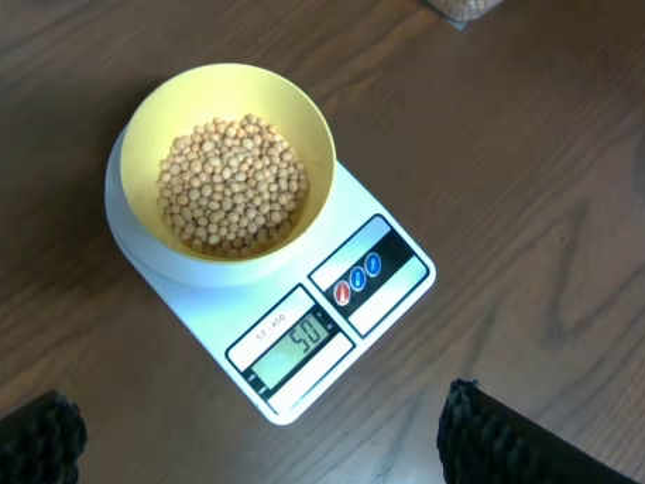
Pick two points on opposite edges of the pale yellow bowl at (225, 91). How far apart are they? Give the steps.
Actual size ≈ 11.8 cm
Edges: (121, 149), (333, 176)
Apparent size = sqrt((333 - 121)^2 + (176 - 149)^2) = 214 px
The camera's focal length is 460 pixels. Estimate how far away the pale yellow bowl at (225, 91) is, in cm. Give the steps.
Depth = focal length * actual size / apparent size = 460 * 11.8 / 214 = 25.4 cm
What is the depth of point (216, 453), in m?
0.295
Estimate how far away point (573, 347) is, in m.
0.318
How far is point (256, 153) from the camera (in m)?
0.294
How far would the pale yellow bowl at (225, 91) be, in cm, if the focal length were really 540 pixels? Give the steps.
Depth = focal length * actual size / apparent size = 540 * 11.8 / 214 = 29.8 cm
